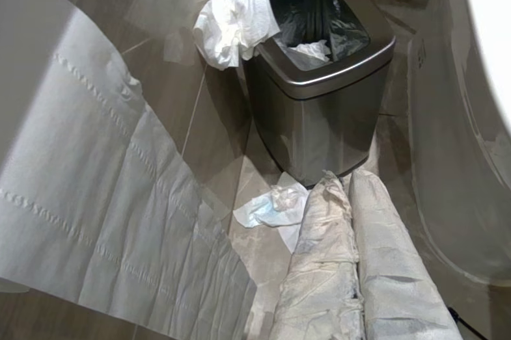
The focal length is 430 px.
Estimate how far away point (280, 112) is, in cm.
61.4
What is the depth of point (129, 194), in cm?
20.1
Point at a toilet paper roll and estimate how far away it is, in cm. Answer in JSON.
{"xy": [43, 197], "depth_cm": 14.6}
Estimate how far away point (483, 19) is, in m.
0.422
